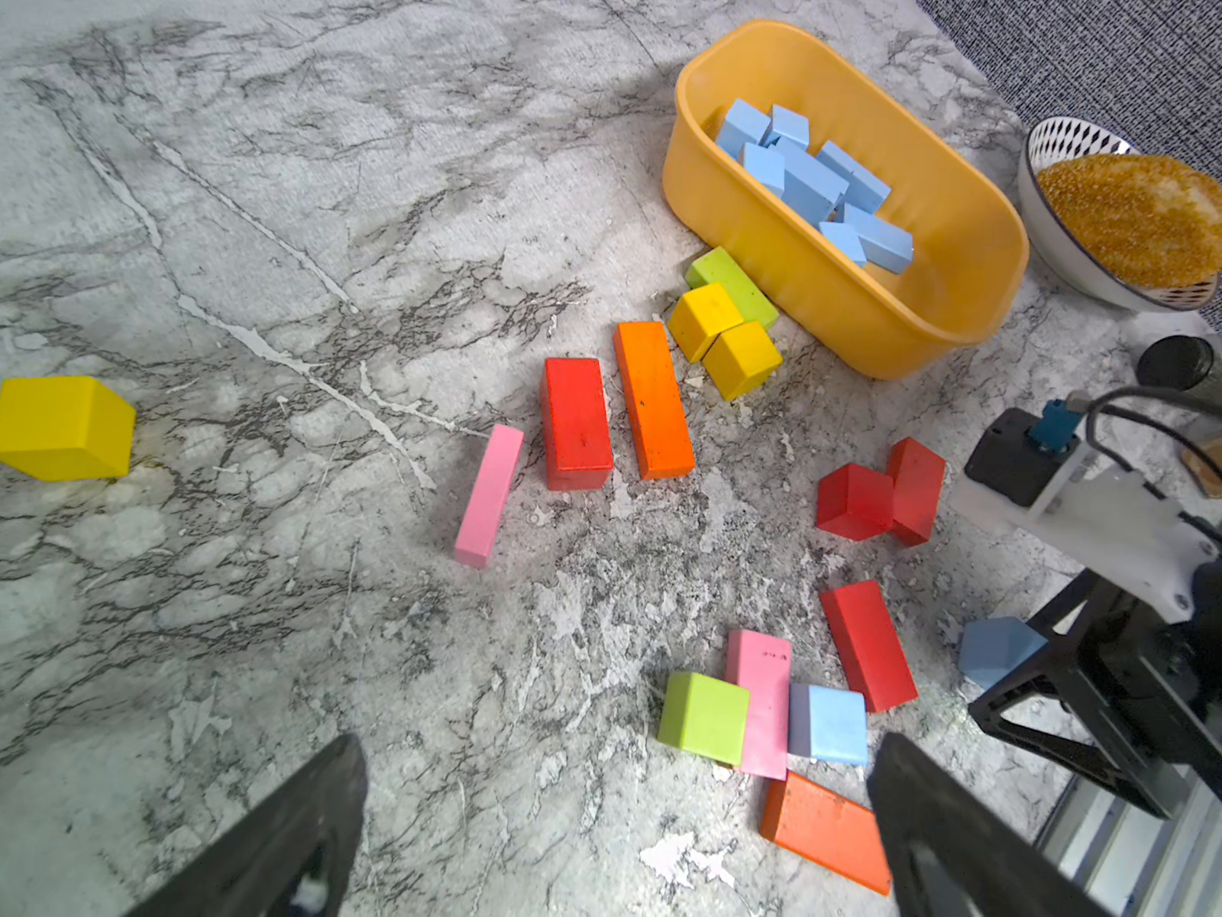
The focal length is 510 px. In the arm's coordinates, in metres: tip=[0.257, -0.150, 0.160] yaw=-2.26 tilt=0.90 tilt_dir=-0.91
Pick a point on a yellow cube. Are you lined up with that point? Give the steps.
Yellow cube: pixel (61, 422)
Spot straight below the gripper: (523, 723)
Offset right in the image: about -0.183 m
Offset up in the image: about 0.102 m
Image right, in the arm's axes = (cos(yaw), sin(yaw)) = (cos(-2.26), sin(-2.26)) = (-0.636, -0.772)
Image up, in the arm's axes = (-sin(yaw), cos(yaw)) = (0.772, -0.636)
Move = offset right * image right + offset up * image up = -0.183 * (-0.636, -0.772) + 0.102 * (0.772, -0.636) = (0.195, 0.076) m
Target = tip + move = (0.257, -0.150) + (0.195, 0.076) = (0.452, -0.074) m
Distance to move = sqrt(0.195^2 + 0.076^2) = 0.209 m
Lined up (within 0.02 m)? 0.209 >= 0.02, so no
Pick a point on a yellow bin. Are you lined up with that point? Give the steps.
Yellow bin: pixel (886, 319)
Spot straight below the gripper: (523, 723)
Offset right in the image: about 0.191 m
Offset up in the image: about 0.199 m
Image right, in the arm's axes = (cos(yaw), sin(yaw)) = (cos(-2.26), sin(-2.26)) = (-0.636, -0.772)
Image up, in the arm's axes = (-sin(yaw), cos(yaw)) = (0.772, -0.636)
Move = offset right * image right + offset up * image up = 0.191 * (-0.636, -0.772) + 0.199 * (0.772, -0.636) = (0.032, -0.274) m
Target = tip + move = (0.257, -0.150) + (0.032, -0.274) = (0.289, -0.424) m
Distance to move = sqrt(0.032^2 + (-0.274)^2) = 0.276 m
Lined up (within 0.02 m)? 0.276 >= 0.02, so no
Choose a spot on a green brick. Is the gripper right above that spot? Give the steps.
Green brick: pixel (703, 720)
Spot straight below the gripper: (523, 723)
Offset right in the image: about 0.073 m
Offset up in the image: about 0.002 m
Image right, in the arm's axes = (cos(yaw), sin(yaw)) = (cos(-2.26), sin(-2.26)) = (-0.636, -0.772)
Image up, in the arm's axes = (-sin(yaw), cos(yaw)) = (0.772, -0.636)
Move = offset right * image right + offset up * image up = 0.073 * (-0.636, -0.772) + 0.002 * (0.772, -0.636) = (-0.045, -0.058) m
Target = tip + move = (0.257, -0.150) + (-0.045, -0.058) = (0.212, -0.208) m
Distance to move = sqrt((-0.045)^2 + (-0.058)^2) = 0.073 m
Lined up (within 0.02 m)? 0.073 >= 0.02, so no
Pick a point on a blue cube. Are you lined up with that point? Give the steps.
Blue cube: pixel (825, 714)
Spot straight below the gripper: (523, 723)
Offset right in the image: about 0.132 m
Offset up in the image: about 0.004 m
Image right, in the arm's axes = (cos(yaw), sin(yaw)) = (cos(-2.26), sin(-2.26)) = (-0.636, -0.772)
Image up, in the arm's axes = (-sin(yaw), cos(yaw)) = (0.772, -0.636)
Move = offset right * image right + offset up * image up = 0.132 * (-0.636, -0.772) + 0.004 * (0.772, -0.636) = (-0.081, -0.104) m
Target = tip + move = (0.257, -0.150) + (-0.081, -0.104) = (0.176, -0.254) m
Distance to move = sqrt((-0.081)^2 + (-0.104)^2) = 0.132 m
Lined up (within 0.02 m)? 0.132 >= 0.02, so no
